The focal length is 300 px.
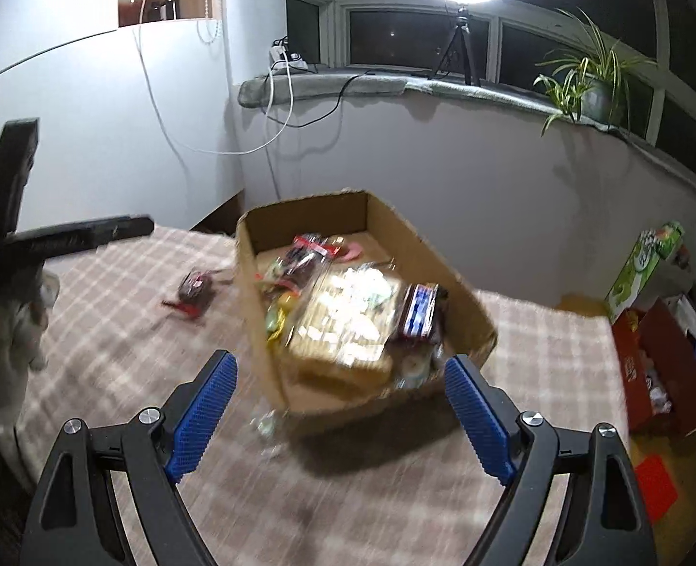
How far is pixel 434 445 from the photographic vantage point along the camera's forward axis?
0.19 m

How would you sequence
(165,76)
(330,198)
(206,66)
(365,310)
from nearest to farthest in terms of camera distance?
(365,310) < (330,198) < (165,76) < (206,66)

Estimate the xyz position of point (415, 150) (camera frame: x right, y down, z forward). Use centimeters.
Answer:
(14.6, -28.1, 58.5)

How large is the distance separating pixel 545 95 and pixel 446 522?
1.44 metres

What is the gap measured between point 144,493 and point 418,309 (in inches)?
8.24

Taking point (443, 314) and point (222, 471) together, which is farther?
point (443, 314)

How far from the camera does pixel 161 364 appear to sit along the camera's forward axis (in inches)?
9.42

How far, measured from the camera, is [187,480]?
6.41 inches

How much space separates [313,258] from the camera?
30.6 centimetres

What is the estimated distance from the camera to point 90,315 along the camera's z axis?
0.903ft

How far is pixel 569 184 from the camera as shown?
0.49 meters

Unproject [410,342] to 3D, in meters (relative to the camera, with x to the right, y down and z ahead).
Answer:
(0.045, 0.043, 0.208)

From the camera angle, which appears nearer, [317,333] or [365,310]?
[317,333]

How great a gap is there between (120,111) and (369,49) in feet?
3.71

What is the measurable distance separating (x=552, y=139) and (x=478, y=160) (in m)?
0.17

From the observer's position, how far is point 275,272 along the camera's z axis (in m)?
0.29

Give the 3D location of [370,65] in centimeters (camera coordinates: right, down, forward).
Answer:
(10.9, -98.7, 109.8)

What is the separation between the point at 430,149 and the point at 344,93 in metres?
0.22

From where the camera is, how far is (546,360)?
0.790 ft

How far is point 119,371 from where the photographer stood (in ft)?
0.74

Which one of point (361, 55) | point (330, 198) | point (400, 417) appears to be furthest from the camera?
point (361, 55)

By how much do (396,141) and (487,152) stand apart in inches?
7.71

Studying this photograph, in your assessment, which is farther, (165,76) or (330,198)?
(165,76)
